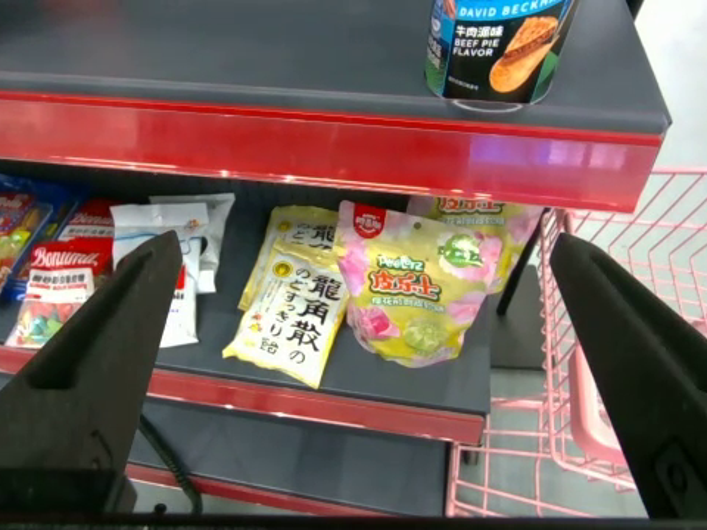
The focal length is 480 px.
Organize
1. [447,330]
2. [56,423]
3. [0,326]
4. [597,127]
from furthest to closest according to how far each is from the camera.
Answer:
[0,326]
[447,330]
[597,127]
[56,423]

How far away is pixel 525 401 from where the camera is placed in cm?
101.6

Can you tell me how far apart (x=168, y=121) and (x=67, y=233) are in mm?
566

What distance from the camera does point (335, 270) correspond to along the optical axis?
0.67 metres

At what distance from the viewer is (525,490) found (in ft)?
3.09

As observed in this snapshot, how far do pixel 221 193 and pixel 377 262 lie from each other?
0.34 m

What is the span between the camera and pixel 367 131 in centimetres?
25.1

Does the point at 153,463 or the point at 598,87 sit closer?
the point at 598,87

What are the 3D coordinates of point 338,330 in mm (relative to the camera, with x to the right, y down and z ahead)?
(-21, 86, 644)

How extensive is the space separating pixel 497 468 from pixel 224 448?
0.53m

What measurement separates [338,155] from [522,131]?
0.09 m

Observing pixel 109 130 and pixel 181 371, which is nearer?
pixel 109 130

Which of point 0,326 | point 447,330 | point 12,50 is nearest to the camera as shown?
point 12,50

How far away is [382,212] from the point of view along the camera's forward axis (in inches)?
20.25

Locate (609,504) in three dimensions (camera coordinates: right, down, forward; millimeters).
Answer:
(477, 449, 942)

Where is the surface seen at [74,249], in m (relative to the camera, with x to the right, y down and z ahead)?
(-0.398, -0.022, 0.675)

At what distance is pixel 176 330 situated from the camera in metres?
0.63

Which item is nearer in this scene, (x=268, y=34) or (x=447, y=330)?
(x=268, y=34)

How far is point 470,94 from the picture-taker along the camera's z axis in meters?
0.24

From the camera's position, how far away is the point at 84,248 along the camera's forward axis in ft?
2.22

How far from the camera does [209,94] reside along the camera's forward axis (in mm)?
255

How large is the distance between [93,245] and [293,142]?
547mm

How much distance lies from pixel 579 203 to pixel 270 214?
563 millimetres
